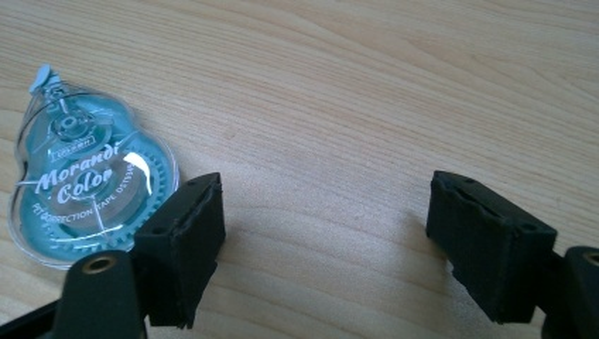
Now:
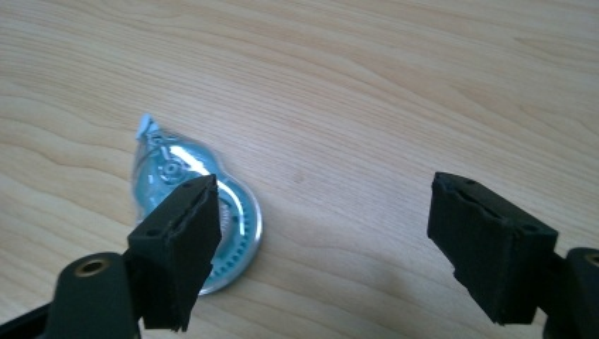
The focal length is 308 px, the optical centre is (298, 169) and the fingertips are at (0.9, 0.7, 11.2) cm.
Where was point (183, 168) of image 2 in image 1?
[84, 121]
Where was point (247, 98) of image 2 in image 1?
[176, 53]
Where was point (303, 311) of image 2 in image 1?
[227, 280]
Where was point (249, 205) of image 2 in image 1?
[166, 163]
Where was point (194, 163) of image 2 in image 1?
[100, 117]
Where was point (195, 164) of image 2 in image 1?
[102, 118]
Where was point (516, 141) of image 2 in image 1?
[469, 90]
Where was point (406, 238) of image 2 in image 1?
[349, 192]
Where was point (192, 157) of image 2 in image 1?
[100, 111]
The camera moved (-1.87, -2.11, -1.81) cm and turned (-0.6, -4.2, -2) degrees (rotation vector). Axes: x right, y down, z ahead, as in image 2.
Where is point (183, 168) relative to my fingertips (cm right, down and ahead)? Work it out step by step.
Match in image 1: (84, 121)
Lens distortion: small
Without the rotation = (84, 121) rotated by (0.6, 4.2, 2) degrees = (117, 113)
Parallax in x = 117 - 183 = -66 px
Pixels from centre = 117 - 298 = -181 px
Depth = (focal length * move right - pixels from centre * move ahead) / parallax = (308 * (-1.87) - (-181) * (-1.81)) / (-66) = (-575.96 - 327.61) / (-66) = -903.57 / (-66) = 13.7 cm
Right of the camera = (x - centre x) * depth / focal length = (183 - 298) * 13.7 / 308 = -5.1 cm
Down from the camera = (y - centre y) * depth / focal length = (168 - 169) * 13.7 / 308 = 0.0 cm
Offset = (right, down, depth) - fingertips = (-5.1, 0.0, 13.7) - (0.9, 0.7, 11.2) = (-6.0, -0.7, 2.5) cm
Between the fingers? no
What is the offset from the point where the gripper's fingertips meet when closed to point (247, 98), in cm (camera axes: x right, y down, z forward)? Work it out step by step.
Match in image 1: (176, 53)
Lens distortion: small
Without the rotation = (176, 53) rotated by (0.6, 4.2, 2) degrees = (205, 49)
Parallax in y = 49 - 98 = -49 px
Pixels from centre = 49 - 169 = -120 px
Depth = (focal length * move down - pixels from centre * move ahead) / parallax = (308 * (-2.11) - (-120) * (-1.81)) / (-49) = (-649.88 - 217.2) / (-49) = -867.08 / (-49) = 17.7 cm
Right of the camera = (x - centre x) * depth / focal length = (247 - 298) * 17.7 / 308 = -2.9 cm
Down from the camera = (y - centre y) * depth / focal length = (98 - 169) * 17.7 / 308 = -4.1 cm
Offset = (right, down, depth) - fingertips = (-2.9, -4.1, 17.7) - (0.9, 0.7, 11.2) = (-3.8, -4.8, 6.5) cm
Between the fingers? no
